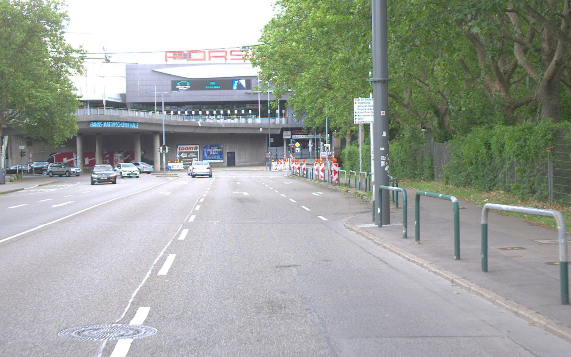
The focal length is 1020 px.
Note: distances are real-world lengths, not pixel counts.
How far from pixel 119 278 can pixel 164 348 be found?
198 inches

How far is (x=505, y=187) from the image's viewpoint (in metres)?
34.3

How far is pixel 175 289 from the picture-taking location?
40.0ft

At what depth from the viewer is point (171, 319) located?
9846mm

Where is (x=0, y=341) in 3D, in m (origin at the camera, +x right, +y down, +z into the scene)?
(-2.39, 1.40, 8.60)

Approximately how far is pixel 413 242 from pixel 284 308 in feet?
26.0

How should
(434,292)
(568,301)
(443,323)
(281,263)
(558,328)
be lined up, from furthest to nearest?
(281,263), (434,292), (568,301), (443,323), (558,328)

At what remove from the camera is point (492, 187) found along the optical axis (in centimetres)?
3601

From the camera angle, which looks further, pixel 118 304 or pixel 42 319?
pixel 118 304

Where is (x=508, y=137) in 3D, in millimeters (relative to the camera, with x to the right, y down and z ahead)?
(7232, -1203, 32813)

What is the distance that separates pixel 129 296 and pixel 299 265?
4.00 meters

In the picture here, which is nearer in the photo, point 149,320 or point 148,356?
point 148,356

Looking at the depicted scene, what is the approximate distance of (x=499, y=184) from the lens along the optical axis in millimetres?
35209

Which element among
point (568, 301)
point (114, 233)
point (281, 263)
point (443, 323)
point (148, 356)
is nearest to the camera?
point (148, 356)

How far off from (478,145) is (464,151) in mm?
4771

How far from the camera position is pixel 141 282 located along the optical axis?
1279cm

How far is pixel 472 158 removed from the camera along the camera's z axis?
42702mm

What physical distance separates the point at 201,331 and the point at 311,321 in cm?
123

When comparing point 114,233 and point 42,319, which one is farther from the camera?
point 114,233

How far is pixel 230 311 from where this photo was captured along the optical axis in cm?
1038

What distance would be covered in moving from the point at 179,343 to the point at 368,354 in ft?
5.29

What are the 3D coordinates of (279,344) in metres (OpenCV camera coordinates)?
(-0.03, 1.43, 8.69)

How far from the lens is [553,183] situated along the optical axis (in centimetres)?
2699
